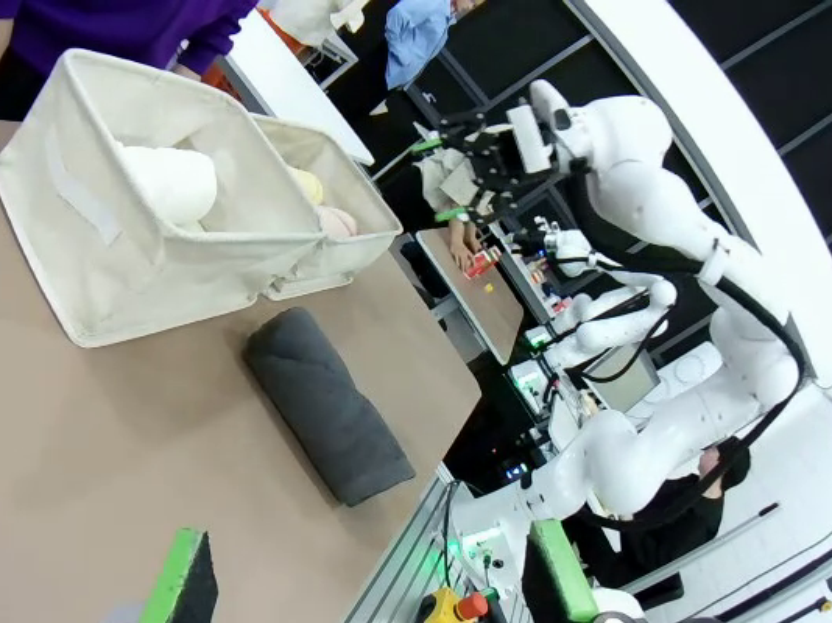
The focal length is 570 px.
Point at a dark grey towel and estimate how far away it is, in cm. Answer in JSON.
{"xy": [337, 424], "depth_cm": 55.2}
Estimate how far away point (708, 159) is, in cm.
342.9
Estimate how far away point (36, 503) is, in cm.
32.1
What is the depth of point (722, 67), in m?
3.19
